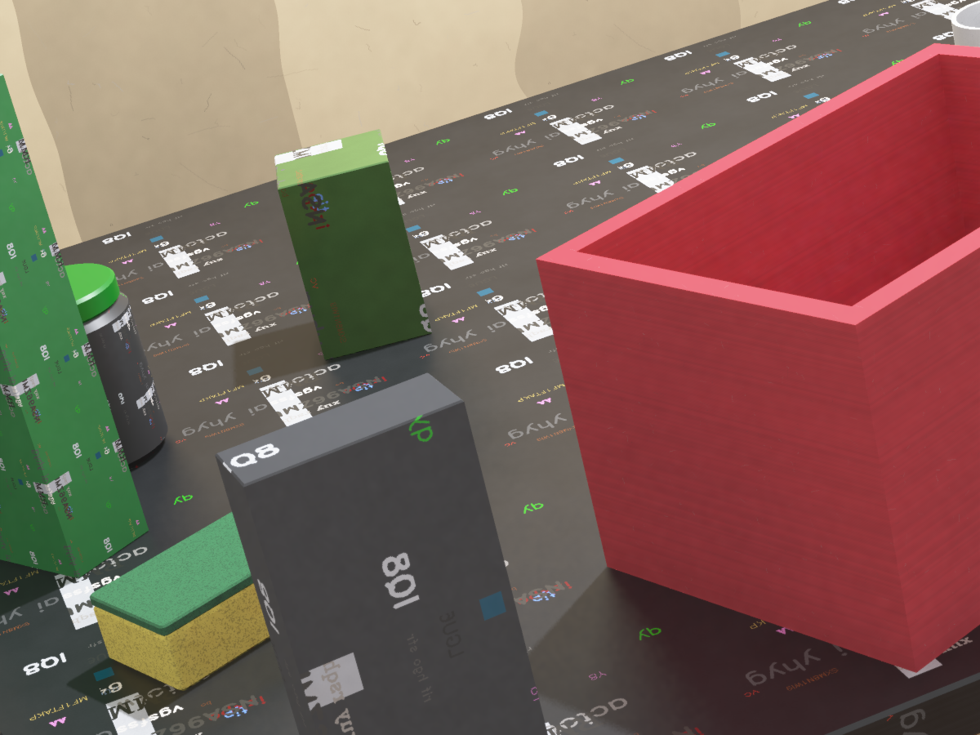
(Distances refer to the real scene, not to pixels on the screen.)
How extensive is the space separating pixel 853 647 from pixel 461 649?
20.4 cm

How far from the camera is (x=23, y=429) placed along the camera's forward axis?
1.266 meters

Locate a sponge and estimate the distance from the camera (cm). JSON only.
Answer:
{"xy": [184, 608], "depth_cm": 115.5}

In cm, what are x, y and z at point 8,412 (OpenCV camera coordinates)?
(-26.1, 2.4, 126.7)

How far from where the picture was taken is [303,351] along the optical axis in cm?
153.2

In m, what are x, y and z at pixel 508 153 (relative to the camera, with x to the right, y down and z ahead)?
(0.014, -0.165, 1.808)

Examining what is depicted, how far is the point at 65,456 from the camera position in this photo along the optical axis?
128.4cm

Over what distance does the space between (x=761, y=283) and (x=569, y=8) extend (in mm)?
765

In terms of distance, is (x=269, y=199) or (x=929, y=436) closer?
(x=929, y=436)

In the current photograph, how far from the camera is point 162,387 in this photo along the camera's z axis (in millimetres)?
1530

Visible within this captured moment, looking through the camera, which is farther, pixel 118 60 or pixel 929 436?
pixel 118 60

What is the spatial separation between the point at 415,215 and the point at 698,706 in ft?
2.448

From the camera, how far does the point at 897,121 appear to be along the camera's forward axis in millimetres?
1244

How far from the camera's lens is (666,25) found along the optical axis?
6.393 ft

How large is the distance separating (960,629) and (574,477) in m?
0.290

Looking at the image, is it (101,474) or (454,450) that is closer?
(454,450)

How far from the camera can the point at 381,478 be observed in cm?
91.5

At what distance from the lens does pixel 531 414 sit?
1.365 metres
